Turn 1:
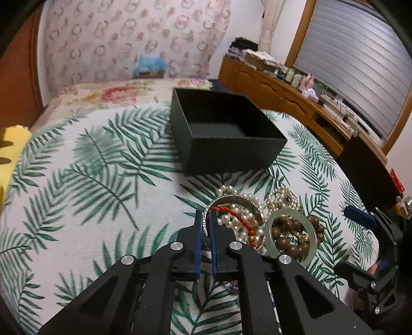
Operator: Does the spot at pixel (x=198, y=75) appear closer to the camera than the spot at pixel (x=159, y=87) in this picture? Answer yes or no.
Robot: No
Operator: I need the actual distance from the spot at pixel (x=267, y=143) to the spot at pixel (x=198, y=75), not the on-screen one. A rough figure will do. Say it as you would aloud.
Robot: Two hundred twelve centimetres
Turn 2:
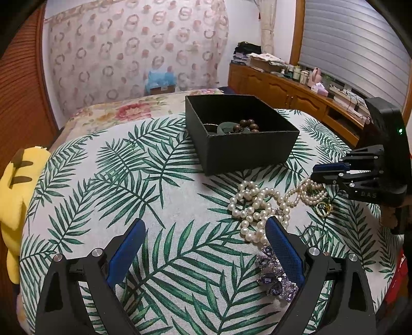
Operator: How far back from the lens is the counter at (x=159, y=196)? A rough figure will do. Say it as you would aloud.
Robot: Sixteen centimetres
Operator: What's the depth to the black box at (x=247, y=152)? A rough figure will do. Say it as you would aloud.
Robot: Eighteen centimetres
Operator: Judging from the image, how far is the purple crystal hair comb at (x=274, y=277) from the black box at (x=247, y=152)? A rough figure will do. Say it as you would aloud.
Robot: Thirteen centimetres
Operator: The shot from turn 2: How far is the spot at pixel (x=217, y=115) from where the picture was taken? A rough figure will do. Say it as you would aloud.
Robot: Twenty-six centimetres
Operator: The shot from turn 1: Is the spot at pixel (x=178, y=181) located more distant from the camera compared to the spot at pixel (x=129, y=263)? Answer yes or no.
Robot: Yes
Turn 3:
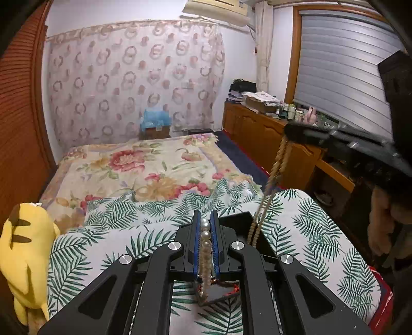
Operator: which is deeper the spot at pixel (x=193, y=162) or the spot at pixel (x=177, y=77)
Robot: The spot at pixel (x=177, y=77)
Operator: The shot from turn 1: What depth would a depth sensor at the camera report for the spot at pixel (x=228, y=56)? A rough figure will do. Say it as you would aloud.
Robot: One hundred seventy-three centimetres
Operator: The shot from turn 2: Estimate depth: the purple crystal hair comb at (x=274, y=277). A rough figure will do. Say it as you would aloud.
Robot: Ten centimetres
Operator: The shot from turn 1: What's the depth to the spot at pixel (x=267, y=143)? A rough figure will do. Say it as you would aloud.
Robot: Seventeen centimetres
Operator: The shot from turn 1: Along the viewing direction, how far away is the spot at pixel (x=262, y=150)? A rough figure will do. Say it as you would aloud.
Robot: Eighteen centimetres
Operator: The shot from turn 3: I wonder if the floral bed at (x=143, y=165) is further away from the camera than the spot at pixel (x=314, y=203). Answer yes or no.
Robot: Yes
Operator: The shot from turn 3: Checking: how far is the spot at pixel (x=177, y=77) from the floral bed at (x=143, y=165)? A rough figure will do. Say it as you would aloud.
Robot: One hundred thirty-three centimetres
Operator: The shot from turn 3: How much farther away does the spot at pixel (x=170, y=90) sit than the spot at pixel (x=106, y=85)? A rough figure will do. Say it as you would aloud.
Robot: Thirty-nine centimetres
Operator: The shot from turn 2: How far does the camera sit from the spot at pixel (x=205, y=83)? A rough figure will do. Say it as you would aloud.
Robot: One hundred ninety centimetres
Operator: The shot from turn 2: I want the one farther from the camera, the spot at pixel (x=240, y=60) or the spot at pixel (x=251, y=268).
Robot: The spot at pixel (x=240, y=60)
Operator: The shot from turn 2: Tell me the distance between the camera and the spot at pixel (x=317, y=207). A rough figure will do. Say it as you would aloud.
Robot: Sixteen centimetres
